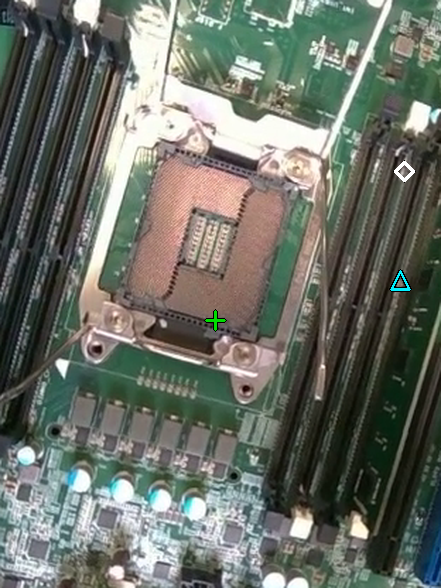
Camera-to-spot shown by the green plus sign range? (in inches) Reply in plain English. Looking through the camera, the spot shown by the green plus sign is about 8.0 inches away.
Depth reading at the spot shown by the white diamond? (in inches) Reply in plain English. The depth of the spot shown by the white diamond is 8.2 inches.
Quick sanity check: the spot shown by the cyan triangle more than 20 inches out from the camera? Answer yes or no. no
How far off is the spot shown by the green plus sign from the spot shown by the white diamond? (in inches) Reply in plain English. The distance of the spot shown by the white diamond from the spot shown by the green plus sign is about 3.6 inches.
